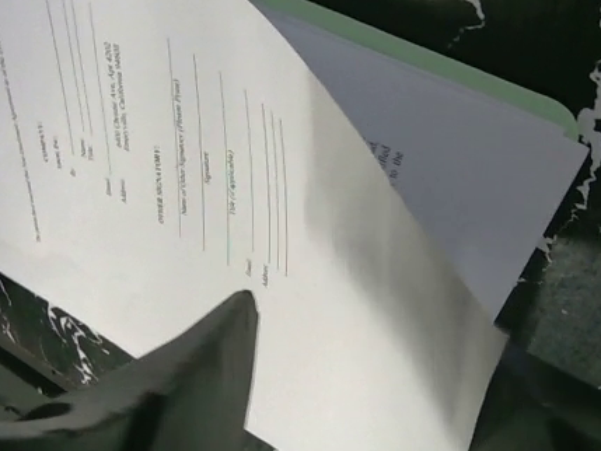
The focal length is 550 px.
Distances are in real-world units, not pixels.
Determine the distance from point (307, 67) to point (357, 32).
20 mm.
How much distance separates the camera from point (357, 32)?
153 mm.
I'm trying to figure out if point (307, 67) or point (37, 140) is closer to the camera. Which?
Point (307, 67).
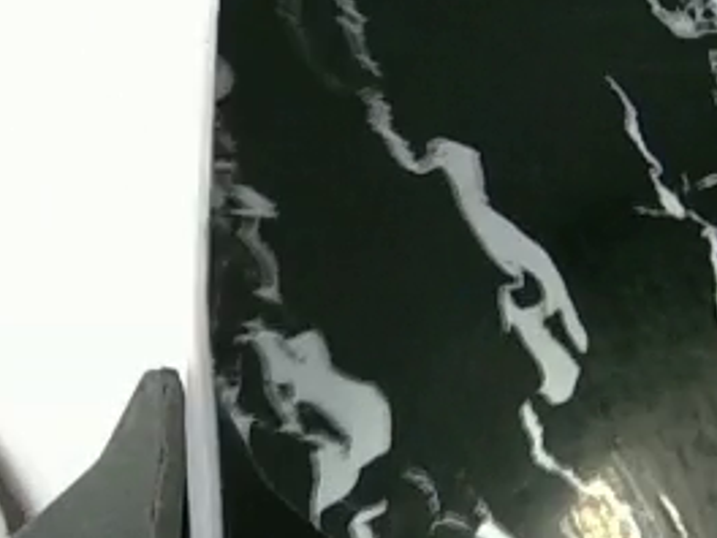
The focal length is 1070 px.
Determine the distance from point (712, 82) to point (503, 9).
37 mm.
How much distance separates the camera from point (544, 338)?
201 mm.
I'm trying to figure out if point (503, 9) or point (194, 281) is closer to the camera. Which?
Point (503, 9).
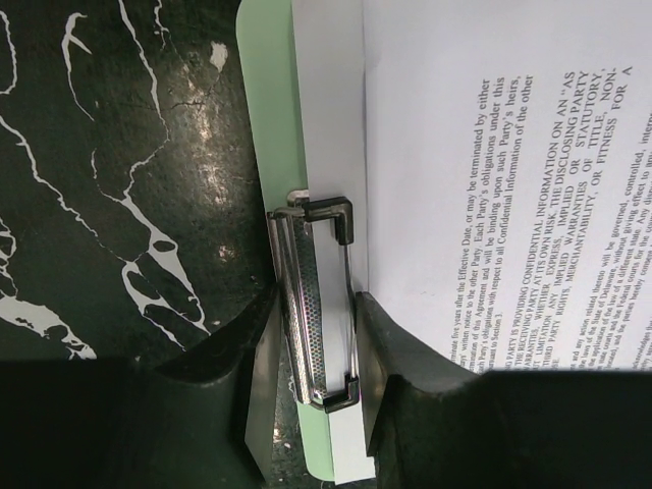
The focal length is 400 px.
Determine the distance from point (98, 251) to point (399, 331).
107 mm.
How much distance separates the camera from point (490, 245)?
145 mm.
I'm trying to figure out if point (399, 331) or point (566, 125) is closer to the camera. Which?
Point (399, 331).
